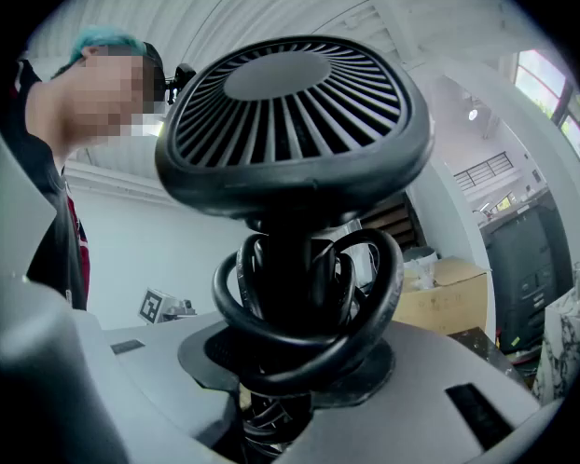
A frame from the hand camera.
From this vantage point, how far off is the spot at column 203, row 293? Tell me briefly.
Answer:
Approximately 1.7 m.
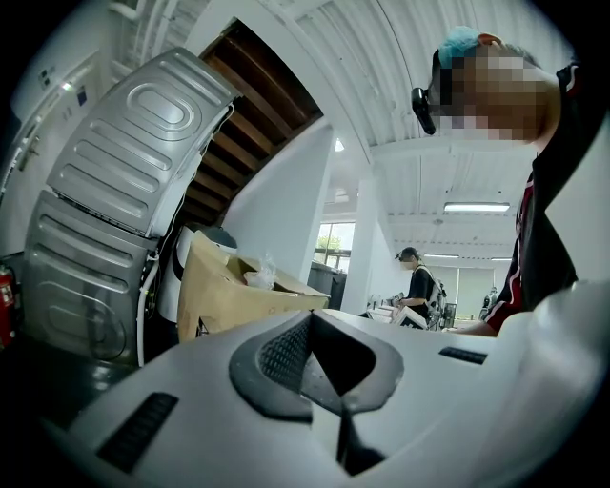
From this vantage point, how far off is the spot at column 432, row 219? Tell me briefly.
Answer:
Approximately 2.6 m.
